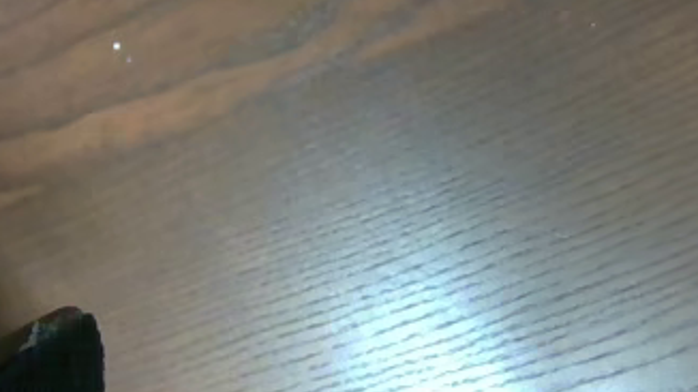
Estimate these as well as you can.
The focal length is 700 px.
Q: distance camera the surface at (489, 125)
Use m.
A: 0.249
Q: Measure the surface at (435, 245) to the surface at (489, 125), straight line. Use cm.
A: 5.1
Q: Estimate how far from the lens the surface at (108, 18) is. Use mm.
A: 269
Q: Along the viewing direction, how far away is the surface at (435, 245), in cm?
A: 26.8
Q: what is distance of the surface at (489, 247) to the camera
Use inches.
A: 10.4
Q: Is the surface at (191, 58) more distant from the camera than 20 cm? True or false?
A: True
